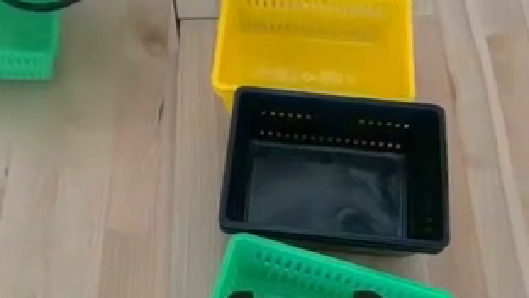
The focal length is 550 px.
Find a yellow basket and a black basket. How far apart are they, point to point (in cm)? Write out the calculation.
Yellow basket: at (312, 38), depth ≈ 48.9 cm
Black basket: at (336, 160), depth ≈ 45.1 cm
Offset in the image plane ≈ 11.5 cm
Depth offset = 48.9 − 45.1 = 3.8 cm
Total distance = √(offset in the image plane² + depth offset²) = √(11.5² + 3.8²) = 12.1 cm
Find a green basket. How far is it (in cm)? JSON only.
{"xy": [302, 283], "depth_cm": 40.5}
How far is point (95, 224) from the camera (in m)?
0.475
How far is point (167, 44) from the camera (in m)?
0.553
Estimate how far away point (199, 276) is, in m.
0.458
